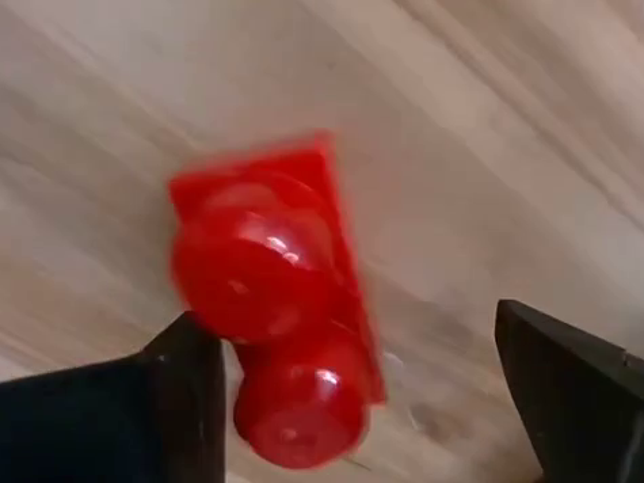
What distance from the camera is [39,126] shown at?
0.331ft

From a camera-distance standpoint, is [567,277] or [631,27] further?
[567,277]

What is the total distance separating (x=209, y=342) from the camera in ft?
0.268

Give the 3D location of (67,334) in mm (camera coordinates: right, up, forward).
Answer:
(-67, -24, 123)

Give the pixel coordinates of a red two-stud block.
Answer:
[279,303]

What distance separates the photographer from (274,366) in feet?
0.261

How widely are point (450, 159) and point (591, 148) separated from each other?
32 millimetres

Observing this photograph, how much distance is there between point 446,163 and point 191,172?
0.187ft

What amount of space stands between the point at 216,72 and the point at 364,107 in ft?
0.103

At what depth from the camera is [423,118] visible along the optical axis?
9.5cm

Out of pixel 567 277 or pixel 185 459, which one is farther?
pixel 567 277

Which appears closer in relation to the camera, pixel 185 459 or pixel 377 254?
pixel 185 459

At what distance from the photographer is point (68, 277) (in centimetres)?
11.5

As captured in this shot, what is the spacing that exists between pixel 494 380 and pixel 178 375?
3.64 inches

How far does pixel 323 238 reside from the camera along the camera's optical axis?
3.09 inches

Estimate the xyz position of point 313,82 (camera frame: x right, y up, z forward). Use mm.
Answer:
(-1, 33, 93)

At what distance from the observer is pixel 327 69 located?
9.2 cm

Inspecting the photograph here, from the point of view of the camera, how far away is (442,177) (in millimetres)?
99
